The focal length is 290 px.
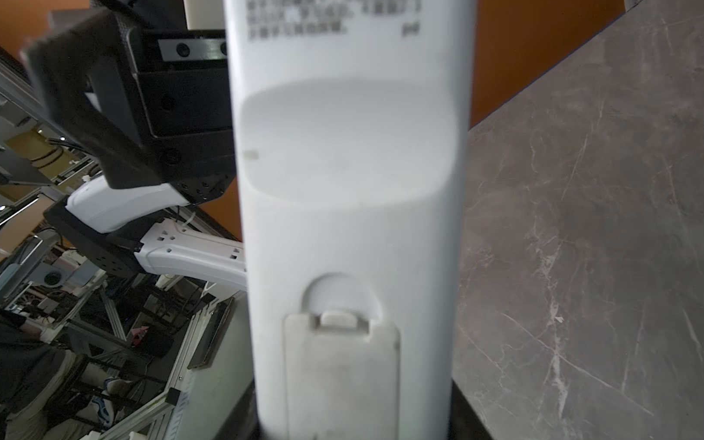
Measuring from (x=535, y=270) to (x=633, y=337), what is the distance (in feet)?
0.342

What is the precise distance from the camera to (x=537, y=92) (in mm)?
542

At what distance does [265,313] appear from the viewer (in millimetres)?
62

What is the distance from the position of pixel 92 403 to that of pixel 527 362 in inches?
114.41

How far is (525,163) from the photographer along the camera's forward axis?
45.4 centimetres

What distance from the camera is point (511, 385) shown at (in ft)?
0.948

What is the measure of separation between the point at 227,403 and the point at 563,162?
490mm

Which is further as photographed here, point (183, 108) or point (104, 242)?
point (104, 242)

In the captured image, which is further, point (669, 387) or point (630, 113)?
point (630, 113)

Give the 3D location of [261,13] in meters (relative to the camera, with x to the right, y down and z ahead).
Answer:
(-0.016, -0.034, 0.051)

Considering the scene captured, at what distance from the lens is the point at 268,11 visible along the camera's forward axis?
0.166ft

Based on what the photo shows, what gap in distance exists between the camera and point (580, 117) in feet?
1.450

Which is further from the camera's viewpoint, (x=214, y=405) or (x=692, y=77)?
(x=214, y=405)

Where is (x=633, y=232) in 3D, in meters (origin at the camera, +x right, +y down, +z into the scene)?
(0.300, 0.013, 0.302)

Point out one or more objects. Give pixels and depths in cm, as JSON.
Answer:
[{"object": "battery cover", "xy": [341, 380], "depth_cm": 6.1}, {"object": "remote control", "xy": [349, 236], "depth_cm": 5.6}]

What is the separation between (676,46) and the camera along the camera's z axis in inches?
16.14

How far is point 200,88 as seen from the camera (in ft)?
0.496

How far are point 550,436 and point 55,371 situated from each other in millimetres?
2790
